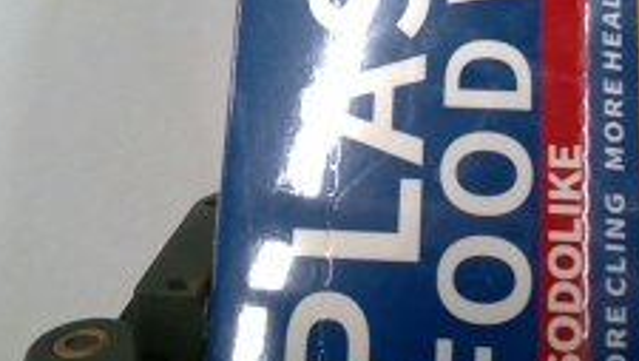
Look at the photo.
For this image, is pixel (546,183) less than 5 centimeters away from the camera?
No.
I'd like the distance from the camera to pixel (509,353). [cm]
Around 6.9 centimeters.
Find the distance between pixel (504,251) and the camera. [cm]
Around 7.2 centimeters.
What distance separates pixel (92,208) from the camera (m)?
Around 0.200 meters.
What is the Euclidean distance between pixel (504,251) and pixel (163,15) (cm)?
Around 17.2 centimeters.
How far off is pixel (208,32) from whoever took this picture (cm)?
Around 21.3 centimeters.
